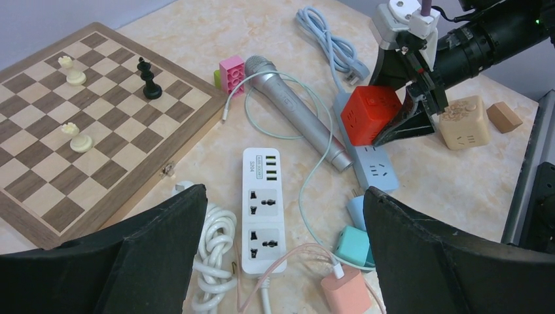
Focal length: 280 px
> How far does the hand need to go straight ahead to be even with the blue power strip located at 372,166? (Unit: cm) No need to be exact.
16 centimeters
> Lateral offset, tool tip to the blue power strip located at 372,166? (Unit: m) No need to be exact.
0.12 meters right
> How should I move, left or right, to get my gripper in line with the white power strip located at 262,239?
Left
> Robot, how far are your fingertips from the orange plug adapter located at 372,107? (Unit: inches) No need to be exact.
10 inches
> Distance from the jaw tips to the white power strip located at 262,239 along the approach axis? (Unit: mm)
52 millimeters
